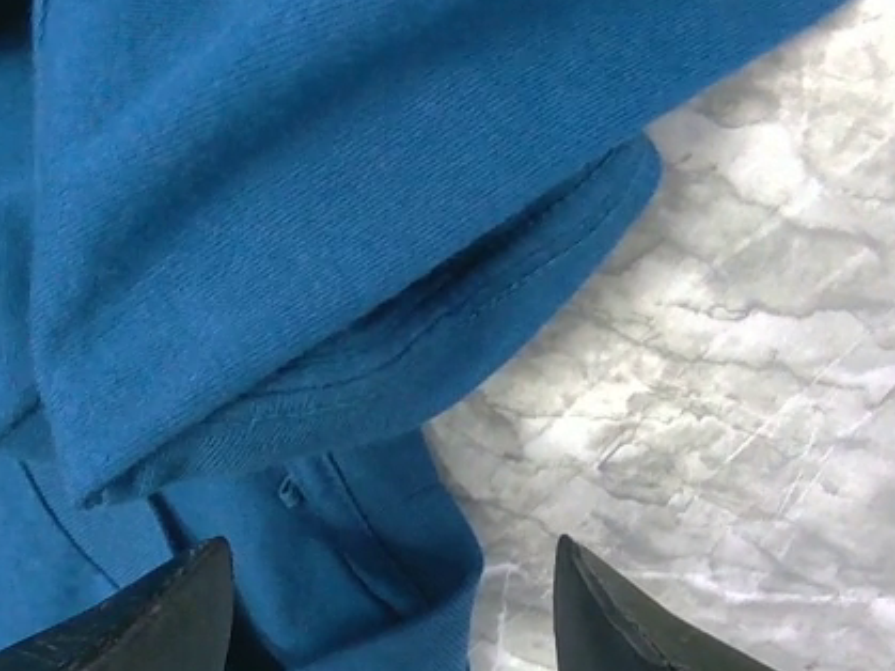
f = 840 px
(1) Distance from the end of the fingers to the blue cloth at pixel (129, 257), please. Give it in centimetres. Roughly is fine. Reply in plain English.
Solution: The Euclidean distance from the gripper fingertips to the blue cloth is 7 cm.
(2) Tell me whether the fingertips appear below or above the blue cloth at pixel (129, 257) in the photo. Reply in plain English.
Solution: In the photo, the fingertips are below the blue cloth at pixel (129, 257).
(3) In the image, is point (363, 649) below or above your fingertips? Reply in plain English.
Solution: Point (363, 649) appears below the fingertips in the image.
